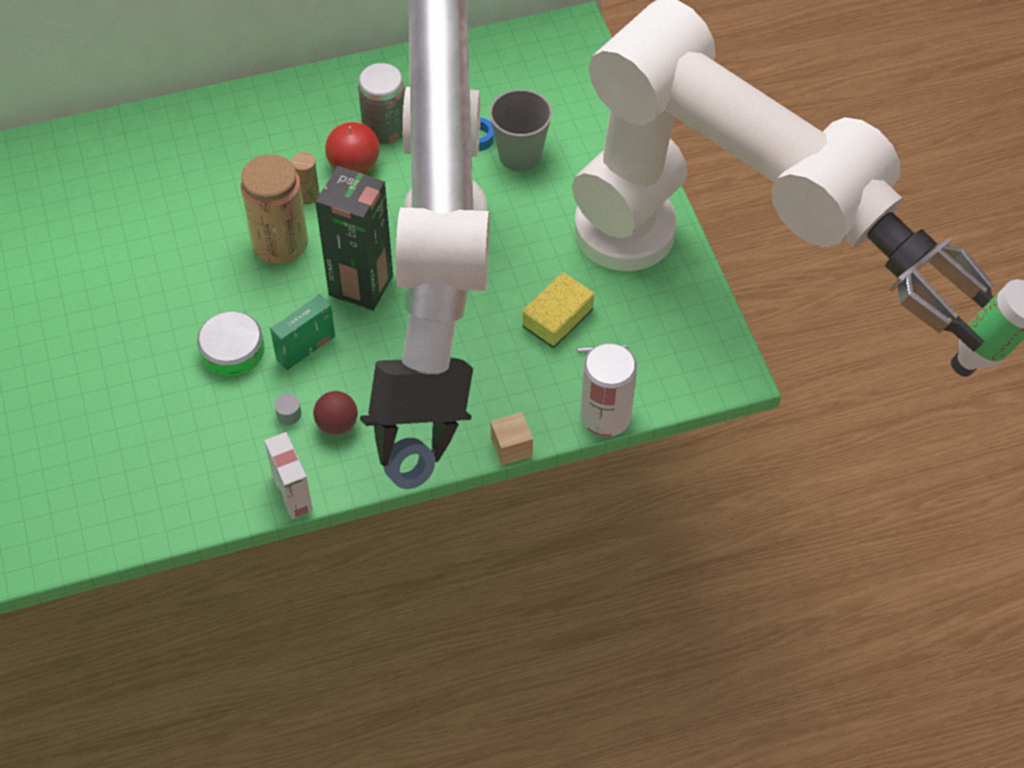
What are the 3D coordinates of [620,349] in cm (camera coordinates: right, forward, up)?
(13.4, 210.1, 4.3)

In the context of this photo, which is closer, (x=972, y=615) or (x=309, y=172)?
(x=309, y=172)

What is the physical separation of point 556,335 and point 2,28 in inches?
33.84

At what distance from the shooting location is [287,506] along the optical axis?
209.6 centimetres

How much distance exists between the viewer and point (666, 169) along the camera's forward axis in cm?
223.3

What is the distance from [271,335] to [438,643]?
74.3 centimetres

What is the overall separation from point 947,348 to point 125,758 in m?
1.574

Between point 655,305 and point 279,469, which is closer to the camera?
point 279,469

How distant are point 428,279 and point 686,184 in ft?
5.039

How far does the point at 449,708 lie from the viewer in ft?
8.744

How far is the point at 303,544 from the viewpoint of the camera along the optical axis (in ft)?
9.260

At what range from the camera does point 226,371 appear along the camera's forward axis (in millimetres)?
2209

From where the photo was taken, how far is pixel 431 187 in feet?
5.967

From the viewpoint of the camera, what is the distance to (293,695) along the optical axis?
8.778 ft

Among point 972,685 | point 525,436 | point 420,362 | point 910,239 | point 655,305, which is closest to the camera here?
point 420,362

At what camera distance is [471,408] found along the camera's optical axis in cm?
219.8

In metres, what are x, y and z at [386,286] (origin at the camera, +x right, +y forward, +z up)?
(-0.169, 2.298, 0.132)
